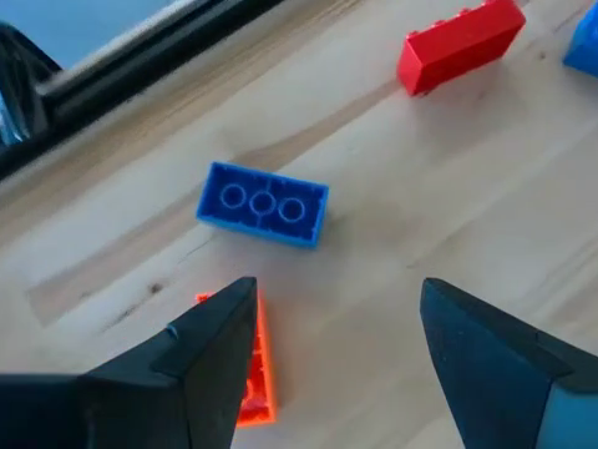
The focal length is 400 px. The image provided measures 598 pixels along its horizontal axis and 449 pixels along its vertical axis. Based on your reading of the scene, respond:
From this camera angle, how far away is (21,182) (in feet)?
0.799

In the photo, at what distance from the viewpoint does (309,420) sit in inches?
7.90

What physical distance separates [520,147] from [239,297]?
0.662 feet

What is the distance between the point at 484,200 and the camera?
0.713 feet

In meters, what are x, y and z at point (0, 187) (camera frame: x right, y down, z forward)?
(-0.178, -0.022, 0.244)

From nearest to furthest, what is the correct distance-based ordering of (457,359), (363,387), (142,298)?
(457,359) → (363,387) → (142,298)

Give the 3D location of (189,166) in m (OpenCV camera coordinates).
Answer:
(-0.064, -0.034, 0.238)

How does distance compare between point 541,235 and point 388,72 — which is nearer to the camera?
point 541,235

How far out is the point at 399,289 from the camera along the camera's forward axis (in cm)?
21.1

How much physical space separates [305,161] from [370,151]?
0.037 metres

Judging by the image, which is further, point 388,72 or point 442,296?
point 388,72

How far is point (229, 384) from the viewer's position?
0.265ft

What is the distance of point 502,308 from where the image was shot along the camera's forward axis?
8.02 inches

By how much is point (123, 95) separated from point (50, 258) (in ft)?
0.346

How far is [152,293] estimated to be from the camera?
0.225 meters

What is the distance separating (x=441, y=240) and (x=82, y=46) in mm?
264

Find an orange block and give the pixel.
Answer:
(253, 376)

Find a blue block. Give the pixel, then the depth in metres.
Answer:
(263, 206), 0.214 metres

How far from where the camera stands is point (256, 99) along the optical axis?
0.795ft
